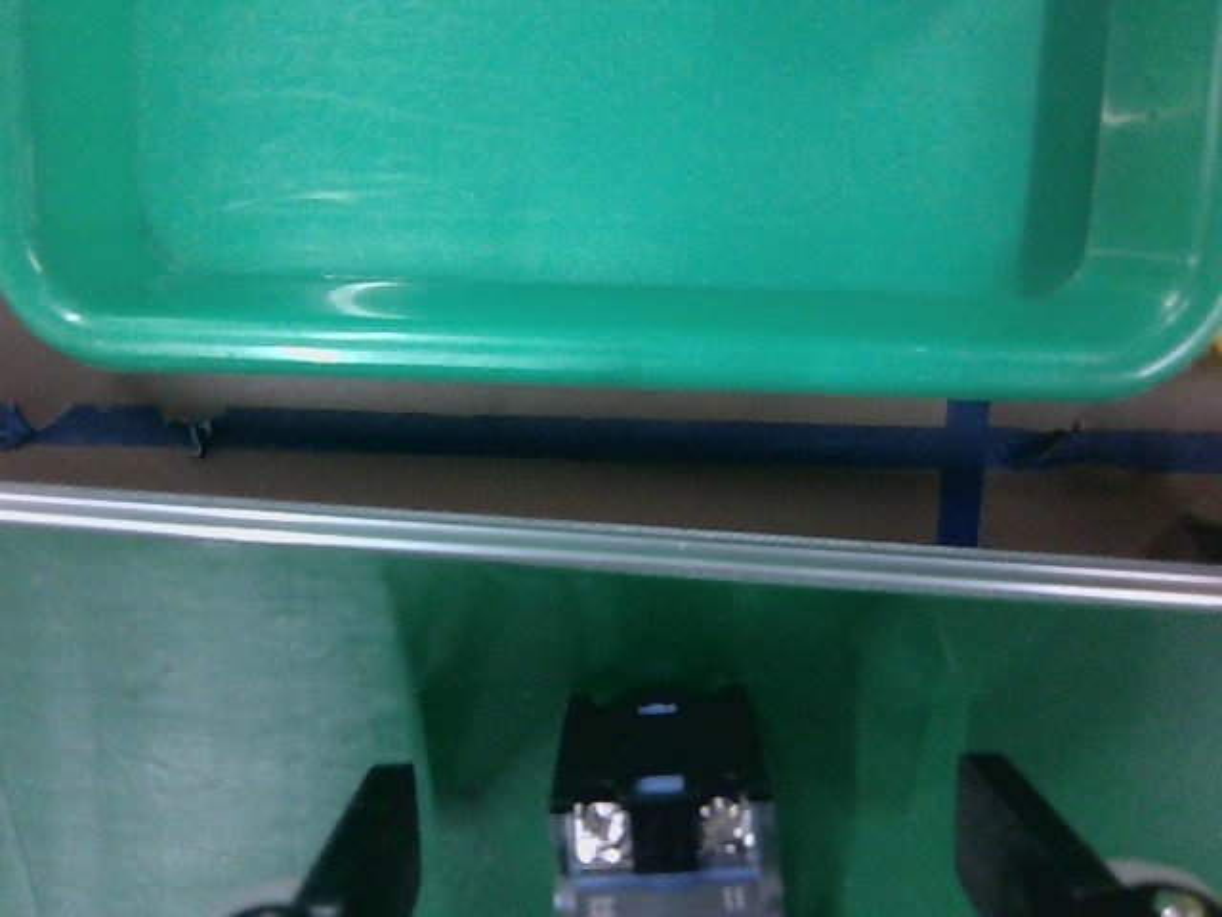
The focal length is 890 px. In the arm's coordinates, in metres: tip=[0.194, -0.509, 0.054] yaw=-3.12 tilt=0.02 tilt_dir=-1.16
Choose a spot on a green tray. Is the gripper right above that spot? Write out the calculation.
Green tray: pixel (795, 195)
Going straight down, the gripper lands at: (680, 778)
Offset right in the image ≈ 0.030 m
Offset up in the image ≈ 0.111 m
Image right, in the arm's axes = (cos(yaw), sin(yaw)) = (cos(-3.12), sin(-3.12)) = (-1.000, -0.022)
Image up, in the arm's axes = (-sin(yaw), cos(yaw)) = (0.022, -1.000)
Move = offset right * image right + offset up * image up = 0.030 * (-1.000, -0.022) + 0.111 * (0.022, -1.000) = (-0.028, -0.112) m
Target = tip + move = (0.194, -0.509) + (-0.028, -0.112) = (0.166, -0.621) m
Length of the move = sqrt((-0.028)^2 + (-0.112)^2) = 0.115 m
Lined up (within 0.02 m)? 0.115 >= 0.02, so no
